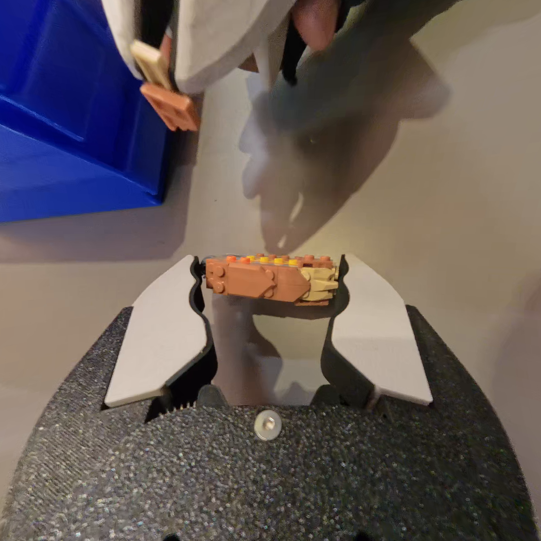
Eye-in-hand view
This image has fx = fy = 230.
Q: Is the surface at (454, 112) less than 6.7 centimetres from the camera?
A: Nope.
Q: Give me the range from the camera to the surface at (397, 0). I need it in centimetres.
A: Roughly 17.1 centimetres.
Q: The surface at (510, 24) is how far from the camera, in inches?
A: Roughly 5.7 inches.
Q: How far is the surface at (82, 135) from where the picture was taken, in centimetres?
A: Roughly 11.2 centimetres.
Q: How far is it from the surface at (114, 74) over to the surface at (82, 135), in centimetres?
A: Roughly 5.4 centimetres.
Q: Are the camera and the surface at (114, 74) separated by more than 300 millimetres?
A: Nope.
